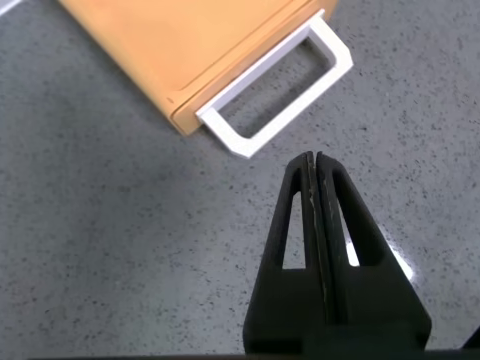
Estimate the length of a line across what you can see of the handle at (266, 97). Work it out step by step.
Real size ≈ 14.4 cm
Edges: (219, 137), (338, 38)
Size in pixels = √((338 - 219)² + (137 - 38)²) = 155 px
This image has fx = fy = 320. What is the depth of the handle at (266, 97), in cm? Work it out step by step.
Distance from the camera = focal length × real size / size in pixels = 320 × 14.4 / 155 = 29.7 cm
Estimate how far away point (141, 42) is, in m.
0.249
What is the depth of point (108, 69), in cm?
31.6
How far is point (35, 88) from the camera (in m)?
0.306
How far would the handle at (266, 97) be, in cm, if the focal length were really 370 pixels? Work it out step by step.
Distance from the camera = focal length × real size / size in pixels = 370 × 14.4 / 155 = 34.4 cm
